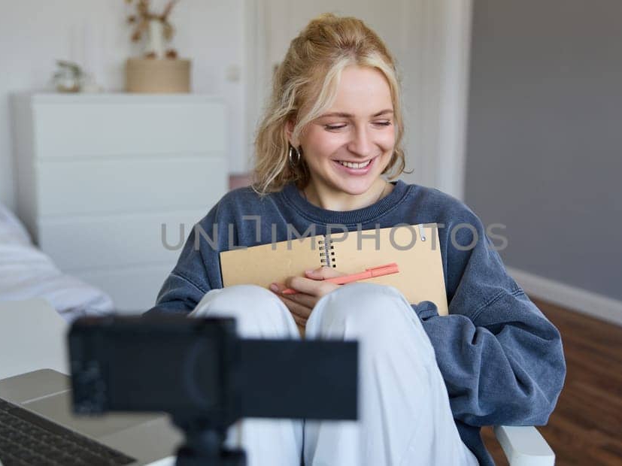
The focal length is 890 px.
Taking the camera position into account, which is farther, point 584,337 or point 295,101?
point 584,337

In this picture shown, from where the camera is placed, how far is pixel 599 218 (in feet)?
11.3

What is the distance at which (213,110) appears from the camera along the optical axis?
3287mm

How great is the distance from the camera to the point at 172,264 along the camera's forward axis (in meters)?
3.35

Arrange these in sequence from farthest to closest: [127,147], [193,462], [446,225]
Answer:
[127,147] > [446,225] > [193,462]

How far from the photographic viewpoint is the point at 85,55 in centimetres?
343

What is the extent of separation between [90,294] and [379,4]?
8.38ft

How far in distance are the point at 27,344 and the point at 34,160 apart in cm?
208

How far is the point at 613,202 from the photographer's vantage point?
337cm

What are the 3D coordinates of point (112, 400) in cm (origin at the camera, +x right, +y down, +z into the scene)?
(-10, 8, 45)

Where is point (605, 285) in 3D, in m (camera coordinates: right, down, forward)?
(1.16, 0.21, 3.46)

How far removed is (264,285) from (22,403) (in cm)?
41

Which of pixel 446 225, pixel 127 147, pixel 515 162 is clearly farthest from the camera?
pixel 515 162

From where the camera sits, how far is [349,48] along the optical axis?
1295mm

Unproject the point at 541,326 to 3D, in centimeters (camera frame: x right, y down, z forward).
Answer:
(30, 12, 113)

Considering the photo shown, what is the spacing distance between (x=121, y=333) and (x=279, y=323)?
509 mm

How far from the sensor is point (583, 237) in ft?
11.6

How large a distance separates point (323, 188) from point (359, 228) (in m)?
0.11

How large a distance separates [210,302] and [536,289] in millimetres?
3057

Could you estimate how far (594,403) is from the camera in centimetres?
258

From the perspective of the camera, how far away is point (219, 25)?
369 centimetres

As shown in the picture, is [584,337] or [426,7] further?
[426,7]

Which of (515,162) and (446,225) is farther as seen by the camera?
(515,162)
